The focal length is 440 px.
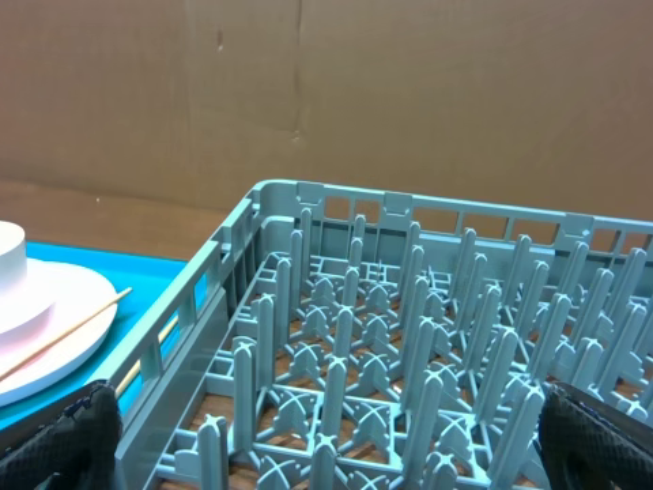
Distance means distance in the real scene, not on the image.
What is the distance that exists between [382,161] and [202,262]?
13.36 inches

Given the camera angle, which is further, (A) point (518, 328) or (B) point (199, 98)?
(B) point (199, 98)

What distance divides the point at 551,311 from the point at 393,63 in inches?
13.42

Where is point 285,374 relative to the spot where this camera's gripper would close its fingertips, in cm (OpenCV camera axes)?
(-3.2, 6.7, 24.9)

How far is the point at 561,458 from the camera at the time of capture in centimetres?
8.7

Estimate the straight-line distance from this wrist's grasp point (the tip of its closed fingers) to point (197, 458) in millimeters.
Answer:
190

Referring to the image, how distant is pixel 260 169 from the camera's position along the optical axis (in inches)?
24.21

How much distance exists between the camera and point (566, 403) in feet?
0.28

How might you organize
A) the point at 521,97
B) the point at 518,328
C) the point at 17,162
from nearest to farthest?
the point at 518,328 < the point at 521,97 < the point at 17,162

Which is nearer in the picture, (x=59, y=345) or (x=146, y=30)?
(x=59, y=345)

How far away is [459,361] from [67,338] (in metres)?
0.32

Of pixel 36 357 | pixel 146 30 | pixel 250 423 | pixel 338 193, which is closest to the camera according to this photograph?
pixel 250 423

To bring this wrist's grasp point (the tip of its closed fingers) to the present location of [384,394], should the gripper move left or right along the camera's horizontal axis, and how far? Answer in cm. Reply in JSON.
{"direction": "right", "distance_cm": 4.4}

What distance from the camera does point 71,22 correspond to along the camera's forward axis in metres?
0.58

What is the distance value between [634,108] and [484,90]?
6.61 inches

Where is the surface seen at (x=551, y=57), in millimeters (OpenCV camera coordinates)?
(254, -211, 493)

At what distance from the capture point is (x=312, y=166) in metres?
0.60

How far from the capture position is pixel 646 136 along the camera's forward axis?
20.01 inches

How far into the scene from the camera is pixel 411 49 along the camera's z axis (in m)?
0.52

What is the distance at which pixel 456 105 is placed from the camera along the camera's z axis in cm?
53.3

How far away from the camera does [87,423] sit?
84 mm

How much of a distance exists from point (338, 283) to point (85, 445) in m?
0.39

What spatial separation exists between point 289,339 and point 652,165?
1.561ft

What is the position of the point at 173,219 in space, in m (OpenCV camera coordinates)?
(-0.212, -0.035, 0.611)

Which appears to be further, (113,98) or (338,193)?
(113,98)

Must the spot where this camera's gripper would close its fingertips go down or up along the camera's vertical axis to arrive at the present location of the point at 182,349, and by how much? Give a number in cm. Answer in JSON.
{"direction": "down", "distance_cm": 3.4}

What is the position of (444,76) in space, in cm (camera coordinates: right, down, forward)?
(14.0, -20.0, 52.2)
